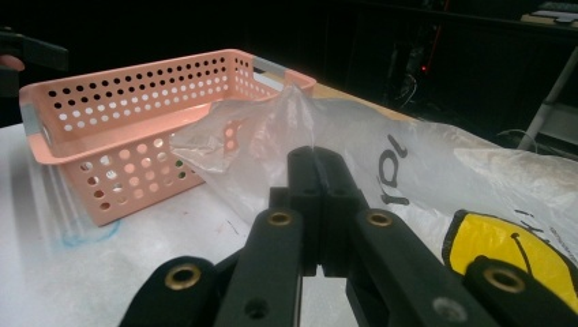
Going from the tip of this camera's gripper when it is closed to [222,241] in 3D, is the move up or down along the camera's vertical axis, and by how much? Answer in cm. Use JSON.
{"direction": "down", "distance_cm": 6.4}

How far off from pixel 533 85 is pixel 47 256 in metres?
1.75

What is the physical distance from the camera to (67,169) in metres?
0.23

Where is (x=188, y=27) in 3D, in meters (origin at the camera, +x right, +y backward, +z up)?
(-0.363, -1.075, 0.493)

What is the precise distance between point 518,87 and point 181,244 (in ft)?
5.52

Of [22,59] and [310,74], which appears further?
[310,74]

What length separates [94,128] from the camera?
0.41m

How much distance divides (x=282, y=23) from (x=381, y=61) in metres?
0.59

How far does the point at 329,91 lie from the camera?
0.60 m

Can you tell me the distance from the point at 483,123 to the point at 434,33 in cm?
60.7

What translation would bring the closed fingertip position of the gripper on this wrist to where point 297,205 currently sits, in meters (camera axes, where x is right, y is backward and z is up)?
(-0.006, 0.032, -0.005)

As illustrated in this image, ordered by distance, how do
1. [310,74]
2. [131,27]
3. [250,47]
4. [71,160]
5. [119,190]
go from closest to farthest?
[71,160], [119,190], [131,27], [250,47], [310,74]

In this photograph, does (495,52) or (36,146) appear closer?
(36,146)

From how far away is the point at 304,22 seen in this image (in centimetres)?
139.3

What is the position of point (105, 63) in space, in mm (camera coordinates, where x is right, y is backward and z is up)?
(-570, -917, 311)

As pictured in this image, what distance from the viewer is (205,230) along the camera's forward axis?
0.901ft

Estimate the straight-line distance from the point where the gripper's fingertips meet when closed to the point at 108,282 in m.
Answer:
0.21

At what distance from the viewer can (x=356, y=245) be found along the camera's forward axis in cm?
6.9

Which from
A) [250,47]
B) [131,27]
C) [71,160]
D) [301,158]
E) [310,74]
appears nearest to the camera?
[301,158]

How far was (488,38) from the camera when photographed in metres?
1.47

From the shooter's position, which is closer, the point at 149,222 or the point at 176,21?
the point at 149,222

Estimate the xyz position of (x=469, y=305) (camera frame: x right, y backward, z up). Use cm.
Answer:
(2.9, -4.7, -2.3)

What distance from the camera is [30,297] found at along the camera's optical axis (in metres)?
0.22

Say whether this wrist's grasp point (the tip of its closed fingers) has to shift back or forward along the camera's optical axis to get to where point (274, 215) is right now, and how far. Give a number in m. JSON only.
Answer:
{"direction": "back", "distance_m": 0.039}

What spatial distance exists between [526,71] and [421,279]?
5.663 feet

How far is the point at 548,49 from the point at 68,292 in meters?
1.74

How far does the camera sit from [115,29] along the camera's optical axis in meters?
0.90
